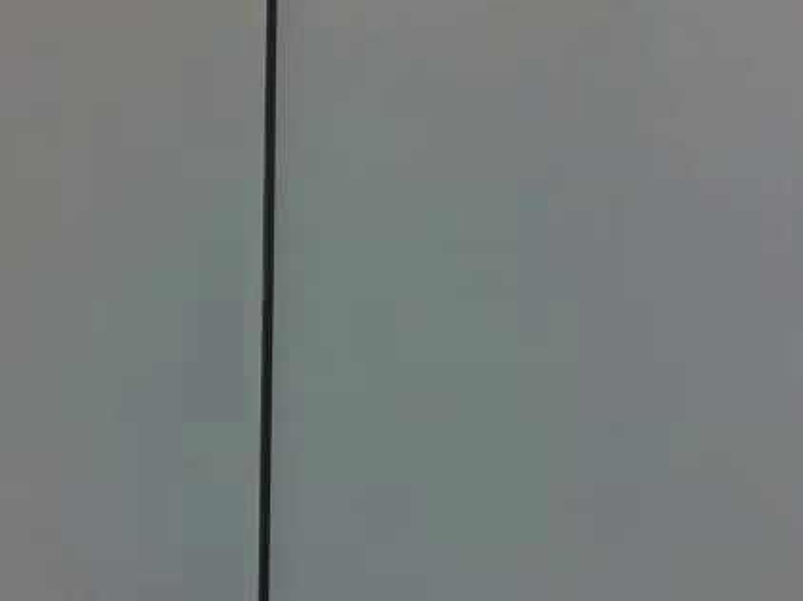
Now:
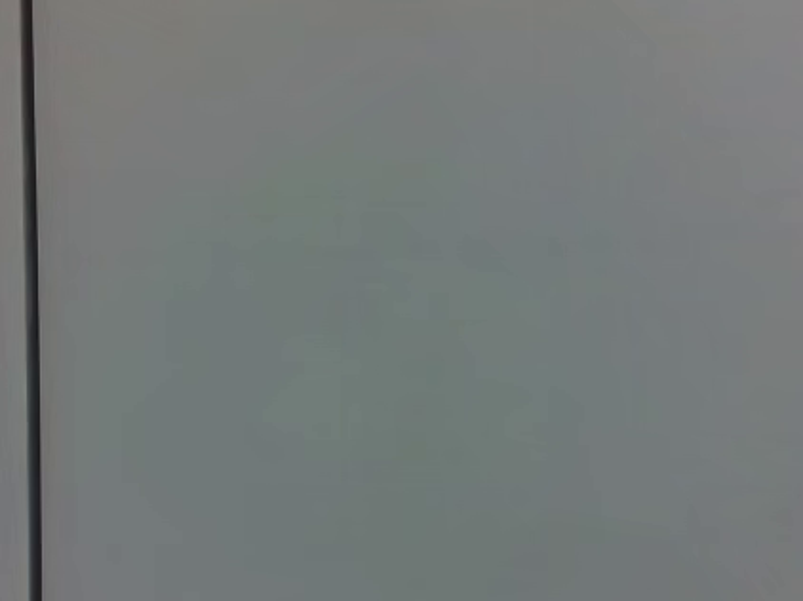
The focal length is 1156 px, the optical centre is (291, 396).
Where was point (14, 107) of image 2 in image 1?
[262, 112]
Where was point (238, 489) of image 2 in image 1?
[451, 456]
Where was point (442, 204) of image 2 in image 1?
[648, 200]
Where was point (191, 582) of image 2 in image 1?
[406, 537]
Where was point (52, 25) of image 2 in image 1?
[297, 39]
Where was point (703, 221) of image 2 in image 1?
out of view
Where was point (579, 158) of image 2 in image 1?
[781, 160]
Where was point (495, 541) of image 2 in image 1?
[691, 512]
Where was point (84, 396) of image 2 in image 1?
[316, 368]
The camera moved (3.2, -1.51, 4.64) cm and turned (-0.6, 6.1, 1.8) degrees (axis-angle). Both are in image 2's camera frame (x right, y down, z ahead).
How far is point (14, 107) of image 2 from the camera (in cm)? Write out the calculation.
Same point in image 1: (262, 112)
Lens distortion: small
Corrected for the turn = (262, 112) rotated by (0.6, -6.1, -1.8) degrees = (129, 100)
Shift in x = 129 - 14 = 115 px
Pixels from centre = 129 - 291 = -162 px
Depth = (focal length × move right - pixels from centre × move ahead) / shift = (1156 × 3.2 - (-162) × 4.64) / 115 = (3699.2 - (-751.68)) / 115 = 4450.88 / 115 = 38.7 cm
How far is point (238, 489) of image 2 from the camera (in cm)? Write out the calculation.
Same point in image 1: (451, 456)
Lens distortion: small
Corrected for the turn = (451, 456) rotated by (0.6, -6.1, -1.8) degrees = (328, 440)
Shift in x = 328 - 238 = 90 px
Pixels from centre = 328 - 291 = 37 px
Depth = (focal length × move right - pixels from centre × move ahead) / shift = (1156 × 3.2 - 37 × 4.64) / 90 = (3699.2 - 171.68) / 90 = 3527.52 / 90 = 39.2 cm
